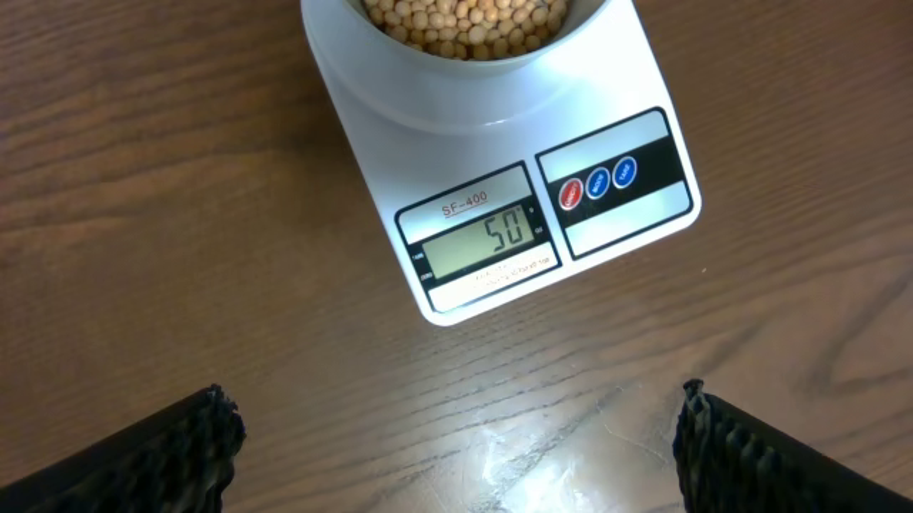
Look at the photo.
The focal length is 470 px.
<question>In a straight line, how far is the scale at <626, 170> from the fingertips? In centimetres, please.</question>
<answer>about 17.3 centimetres</answer>
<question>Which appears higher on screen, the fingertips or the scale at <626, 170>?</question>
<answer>the scale at <626, 170></answer>
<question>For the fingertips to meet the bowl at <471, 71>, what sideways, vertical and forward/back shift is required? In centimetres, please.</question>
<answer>0.5 centimetres to the right, then 5.7 centimetres up, then 12.8 centimetres forward</answer>
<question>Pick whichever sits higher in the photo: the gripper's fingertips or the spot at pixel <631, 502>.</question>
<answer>the gripper's fingertips</answer>
